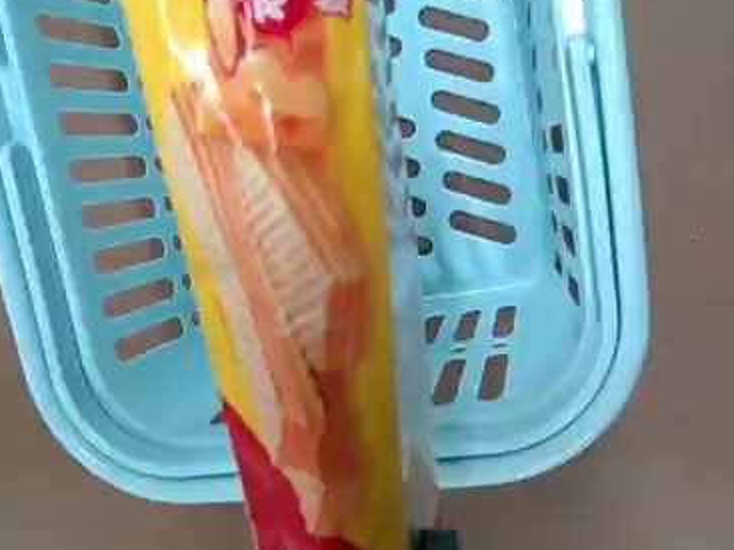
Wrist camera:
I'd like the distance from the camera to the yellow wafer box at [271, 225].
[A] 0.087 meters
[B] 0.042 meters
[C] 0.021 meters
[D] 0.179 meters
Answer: [A]
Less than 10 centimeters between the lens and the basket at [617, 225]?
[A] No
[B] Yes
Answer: [A]
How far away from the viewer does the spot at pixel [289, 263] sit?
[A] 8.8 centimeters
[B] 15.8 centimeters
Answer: [A]
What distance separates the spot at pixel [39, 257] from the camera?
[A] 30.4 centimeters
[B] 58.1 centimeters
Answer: [A]
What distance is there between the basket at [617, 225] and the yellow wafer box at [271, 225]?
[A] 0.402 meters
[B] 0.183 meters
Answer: [B]
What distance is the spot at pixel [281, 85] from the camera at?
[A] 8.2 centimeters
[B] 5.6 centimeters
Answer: [A]
